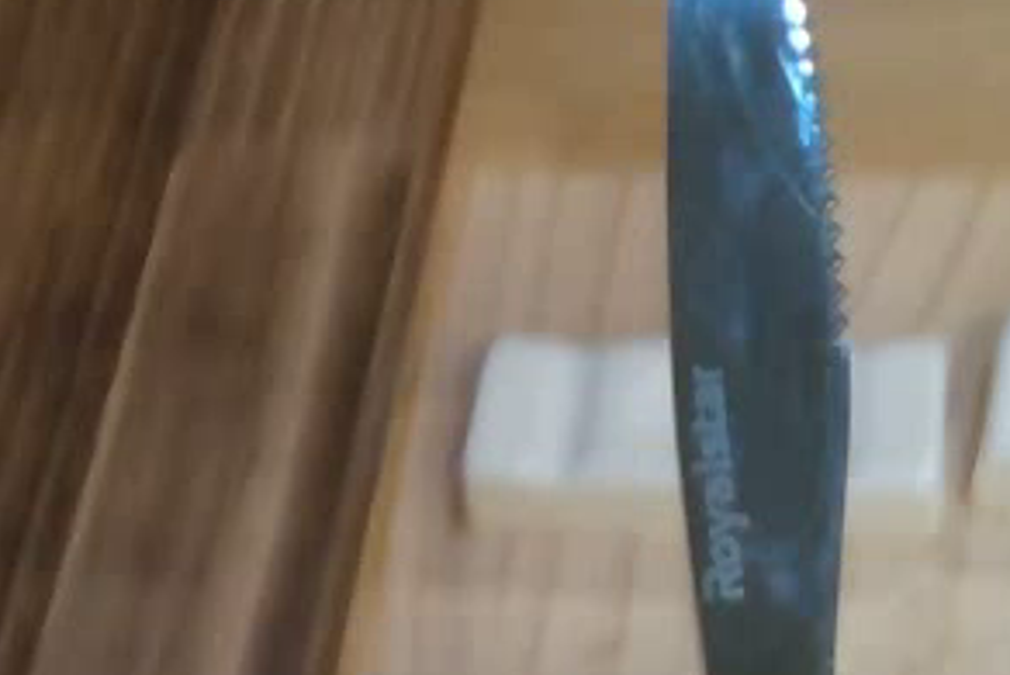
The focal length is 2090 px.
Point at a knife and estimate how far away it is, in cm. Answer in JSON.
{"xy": [762, 354], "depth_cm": 17.4}
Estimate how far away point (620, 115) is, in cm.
50.2
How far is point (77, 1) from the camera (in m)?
0.43
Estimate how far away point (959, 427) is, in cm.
46.9
